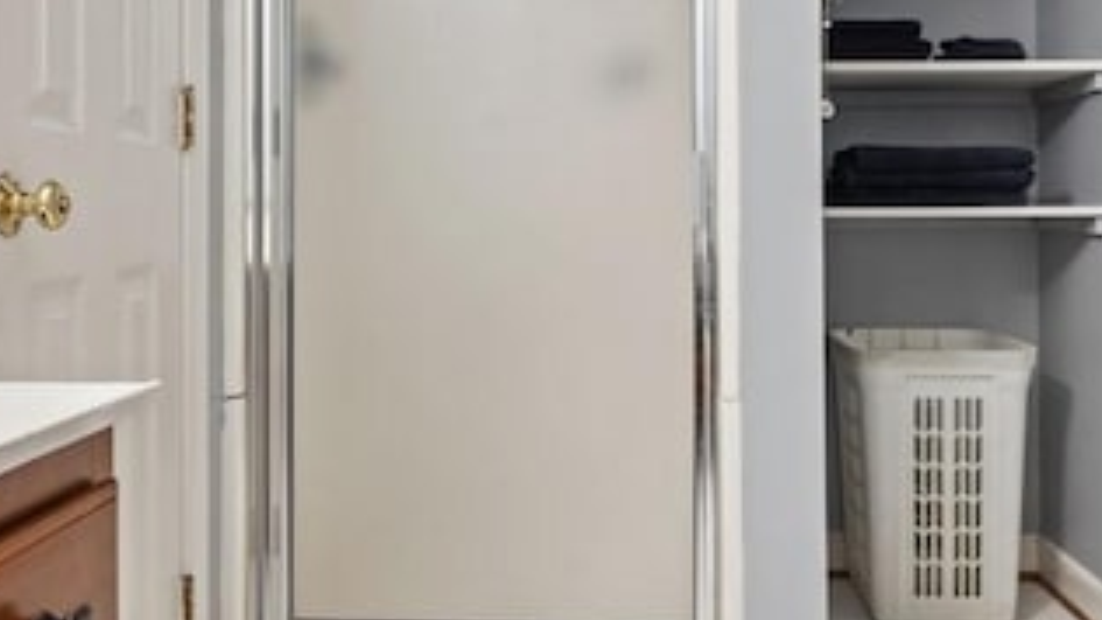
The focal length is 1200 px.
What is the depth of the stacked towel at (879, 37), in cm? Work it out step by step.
Edge pixels: (826, 40), (931, 41)
Real size ≈ 24.0 cm
Apparent size = √((931 - 826)² + (41 - 40)²) = 105 px
Distance = focal length · real size / apparent size = 1200 · 24.0 / 105 = 274.3 cm
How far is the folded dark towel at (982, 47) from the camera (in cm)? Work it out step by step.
Edge pixels: (937, 48), (1026, 50)
Real size ≈ 20.3 cm
Apparent size = √((1026 - 937)² + (50 - 48)²) = 89 px
Distance = focal length · real size / apparent size = 1200 · 20.3 / 89 = 273.7 cm
